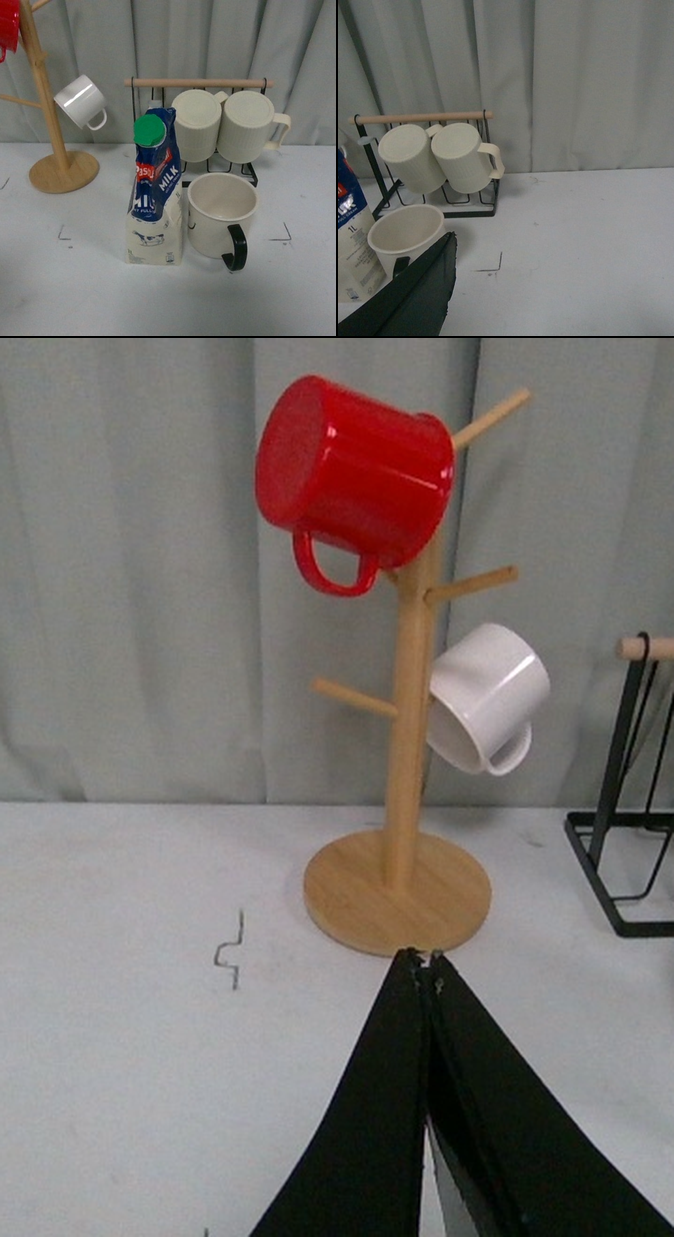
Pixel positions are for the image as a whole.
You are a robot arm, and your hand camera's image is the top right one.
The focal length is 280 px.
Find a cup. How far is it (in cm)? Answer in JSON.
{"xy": [407, 231], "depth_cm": 40.7}
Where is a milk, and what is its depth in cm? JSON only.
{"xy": [341, 223], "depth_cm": 32.0}
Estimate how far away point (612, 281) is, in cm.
38.6
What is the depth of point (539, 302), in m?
0.362
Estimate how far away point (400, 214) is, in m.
0.393
